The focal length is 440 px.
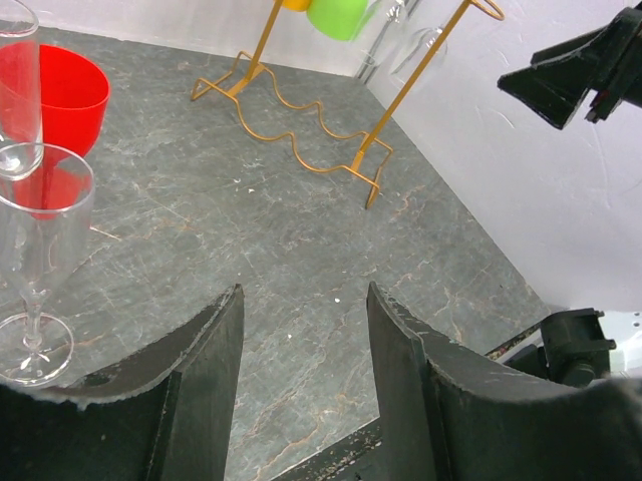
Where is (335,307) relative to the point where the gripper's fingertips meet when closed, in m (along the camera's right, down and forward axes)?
(0.024, 0.068, 0.418)

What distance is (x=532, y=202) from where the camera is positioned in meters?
0.88

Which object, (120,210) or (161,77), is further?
(161,77)

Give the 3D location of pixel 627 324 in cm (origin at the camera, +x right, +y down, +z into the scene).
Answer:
(37.3, 10.2, 53.1)

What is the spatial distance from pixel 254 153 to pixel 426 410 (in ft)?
2.13

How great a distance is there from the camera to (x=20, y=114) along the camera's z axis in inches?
11.14

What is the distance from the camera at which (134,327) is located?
42.2cm

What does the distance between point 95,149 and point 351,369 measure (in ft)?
1.37

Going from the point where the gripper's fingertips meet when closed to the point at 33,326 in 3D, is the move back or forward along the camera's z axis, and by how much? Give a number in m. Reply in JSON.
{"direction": "forward", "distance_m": 0.192}

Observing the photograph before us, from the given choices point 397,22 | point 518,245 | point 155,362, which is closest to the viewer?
point 155,362

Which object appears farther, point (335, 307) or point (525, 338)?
point (525, 338)

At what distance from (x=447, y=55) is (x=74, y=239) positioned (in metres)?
0.93

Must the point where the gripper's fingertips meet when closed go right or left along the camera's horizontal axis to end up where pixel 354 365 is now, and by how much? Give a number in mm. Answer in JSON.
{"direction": "right", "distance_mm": 45}

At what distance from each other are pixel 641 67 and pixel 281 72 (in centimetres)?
69.1

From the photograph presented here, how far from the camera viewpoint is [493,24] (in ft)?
2.91

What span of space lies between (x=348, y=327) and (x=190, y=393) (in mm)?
489

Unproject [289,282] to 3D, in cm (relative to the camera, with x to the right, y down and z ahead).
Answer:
(-4.1, 5.3, 55.6)

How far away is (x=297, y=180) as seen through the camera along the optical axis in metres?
0.70

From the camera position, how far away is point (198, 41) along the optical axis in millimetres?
805

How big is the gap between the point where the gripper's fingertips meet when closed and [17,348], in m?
0.34

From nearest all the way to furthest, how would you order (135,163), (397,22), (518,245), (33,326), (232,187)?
(33,326), (135,163), (232,187), (518,245), (397,22)

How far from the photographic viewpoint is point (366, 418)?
1.591ft

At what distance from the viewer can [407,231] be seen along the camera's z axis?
760mm

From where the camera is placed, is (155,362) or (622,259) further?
(622,259)

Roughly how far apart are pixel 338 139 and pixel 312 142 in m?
0.07

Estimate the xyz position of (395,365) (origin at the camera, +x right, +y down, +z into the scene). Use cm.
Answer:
(1.7, 2.9, 10.2)

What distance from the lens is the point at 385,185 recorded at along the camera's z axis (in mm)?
825
